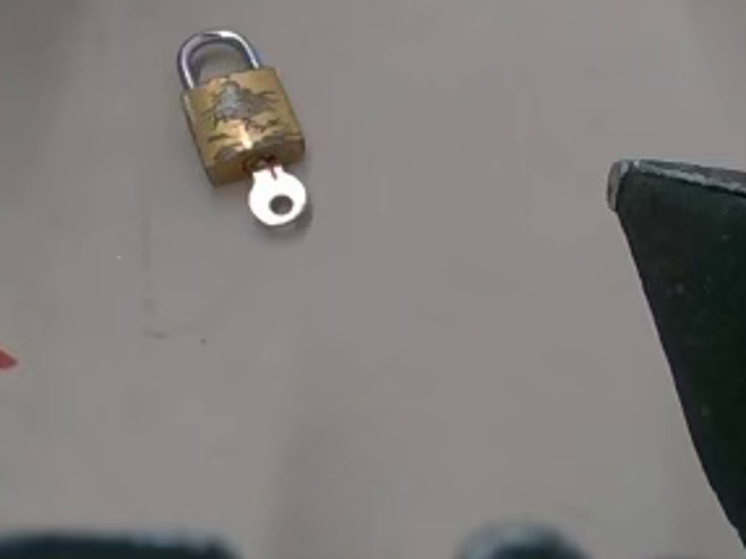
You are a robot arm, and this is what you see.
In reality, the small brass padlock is 2.3 cm wide.
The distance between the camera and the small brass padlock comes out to 23.3 cm.
